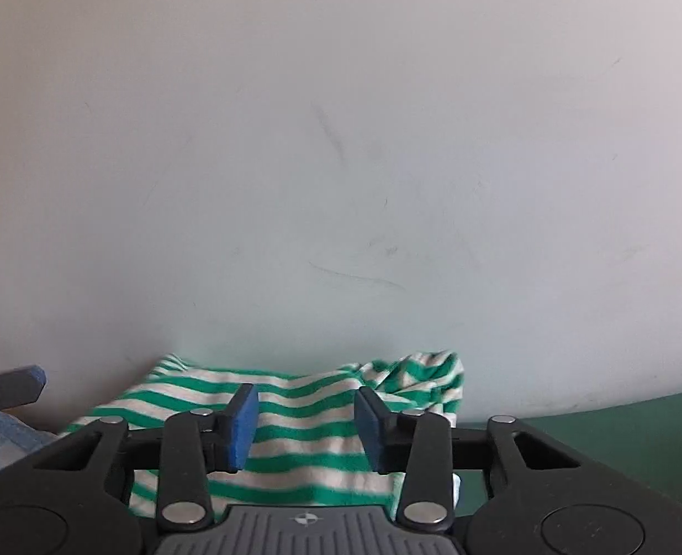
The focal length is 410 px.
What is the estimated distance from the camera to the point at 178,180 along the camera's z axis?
0.937ft

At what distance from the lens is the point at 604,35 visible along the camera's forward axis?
16.9 centimetres

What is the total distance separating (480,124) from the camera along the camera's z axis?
218 mm

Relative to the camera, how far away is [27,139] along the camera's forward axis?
1.001 feet

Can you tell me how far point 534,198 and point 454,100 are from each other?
0.076 metres

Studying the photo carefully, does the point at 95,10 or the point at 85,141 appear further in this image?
the point at 85,141

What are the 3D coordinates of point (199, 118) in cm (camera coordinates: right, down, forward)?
(-9.7, -11.2, 25.8)

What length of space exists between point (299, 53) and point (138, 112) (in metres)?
0.135

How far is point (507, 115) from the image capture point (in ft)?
0.690

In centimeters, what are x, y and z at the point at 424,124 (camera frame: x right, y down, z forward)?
(5.0, -9.0, 22.7)

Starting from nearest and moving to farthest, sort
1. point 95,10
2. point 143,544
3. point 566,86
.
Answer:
point 143,544 < point 566,86 < point 95,10

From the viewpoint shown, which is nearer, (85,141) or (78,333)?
(85,141)

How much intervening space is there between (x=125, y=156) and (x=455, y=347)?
29.6 centimetres

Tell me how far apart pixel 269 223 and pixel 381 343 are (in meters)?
0.121

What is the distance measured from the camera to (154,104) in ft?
0.856

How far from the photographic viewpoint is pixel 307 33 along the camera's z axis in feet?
0.711

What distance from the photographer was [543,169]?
219 mm

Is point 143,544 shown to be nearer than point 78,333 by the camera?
Yes

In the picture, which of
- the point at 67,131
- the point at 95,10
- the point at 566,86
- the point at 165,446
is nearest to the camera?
the point at 165,446

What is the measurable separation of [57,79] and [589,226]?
432 mm

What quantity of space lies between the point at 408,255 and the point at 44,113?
349mm

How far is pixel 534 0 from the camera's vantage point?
0.173 metres

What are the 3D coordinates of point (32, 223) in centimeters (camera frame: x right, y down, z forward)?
(-33.7, -6.5, 35.4)
